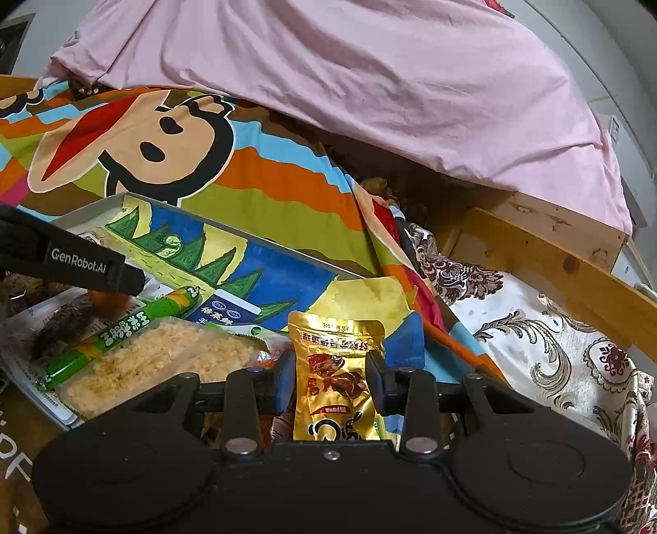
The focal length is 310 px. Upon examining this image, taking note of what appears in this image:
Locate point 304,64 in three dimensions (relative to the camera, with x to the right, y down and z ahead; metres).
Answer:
(-0.059, -0.444, 0.508)

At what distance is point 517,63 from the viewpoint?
0.443m

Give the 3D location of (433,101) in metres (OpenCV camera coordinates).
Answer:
(0.192, -0.346, 0.489)

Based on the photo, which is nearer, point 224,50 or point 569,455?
point 569,455

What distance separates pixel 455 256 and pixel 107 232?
632 millimetres

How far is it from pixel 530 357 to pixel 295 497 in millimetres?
306

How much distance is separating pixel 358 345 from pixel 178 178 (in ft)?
1.169

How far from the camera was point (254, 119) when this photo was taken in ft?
1.592

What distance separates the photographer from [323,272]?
1.031ft

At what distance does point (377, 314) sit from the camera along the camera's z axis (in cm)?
29.3

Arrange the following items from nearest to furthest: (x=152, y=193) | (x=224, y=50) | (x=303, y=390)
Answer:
(x=303, y=390)
(x=152, y=193)
(x=224, y=50)

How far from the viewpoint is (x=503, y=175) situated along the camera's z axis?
0.506m

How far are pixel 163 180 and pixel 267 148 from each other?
0.179 m

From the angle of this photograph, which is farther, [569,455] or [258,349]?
[258,349]

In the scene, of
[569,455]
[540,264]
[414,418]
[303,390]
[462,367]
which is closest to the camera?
[569,455]

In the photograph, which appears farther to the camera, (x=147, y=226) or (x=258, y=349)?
(x=147, y=226)

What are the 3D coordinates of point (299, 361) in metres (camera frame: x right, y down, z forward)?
(-0.015, 0.035, 0.132)

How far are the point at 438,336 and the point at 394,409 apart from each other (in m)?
0.170

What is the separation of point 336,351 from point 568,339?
28.8 centimetres

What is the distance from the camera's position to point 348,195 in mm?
474

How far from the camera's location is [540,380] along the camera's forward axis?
0.802ft

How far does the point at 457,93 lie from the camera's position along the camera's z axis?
1.574 ft

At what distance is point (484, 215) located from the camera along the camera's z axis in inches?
21.48
